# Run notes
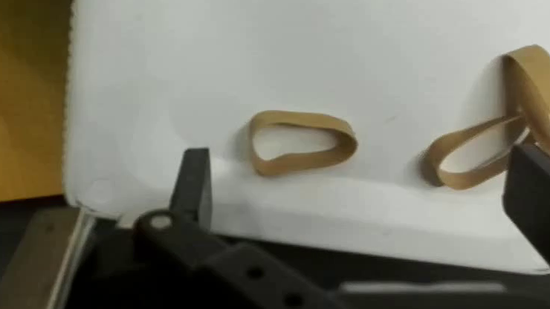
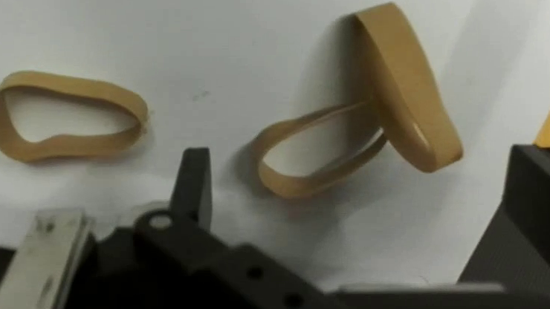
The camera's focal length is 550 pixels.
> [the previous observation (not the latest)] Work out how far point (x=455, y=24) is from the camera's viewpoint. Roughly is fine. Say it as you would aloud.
two hundred thirty-seven millimetres
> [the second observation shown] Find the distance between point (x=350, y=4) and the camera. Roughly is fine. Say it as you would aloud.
one hundred seventy-seven millimetres
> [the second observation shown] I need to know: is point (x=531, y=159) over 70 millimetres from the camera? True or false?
true
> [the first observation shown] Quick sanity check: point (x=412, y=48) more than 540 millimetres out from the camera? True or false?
false
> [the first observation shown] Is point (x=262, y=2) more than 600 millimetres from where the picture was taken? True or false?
false
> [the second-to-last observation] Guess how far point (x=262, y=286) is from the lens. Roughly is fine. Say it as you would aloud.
ninety-three millimetres
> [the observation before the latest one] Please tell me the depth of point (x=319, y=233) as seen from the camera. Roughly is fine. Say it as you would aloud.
two hundred eighty-six millimetres
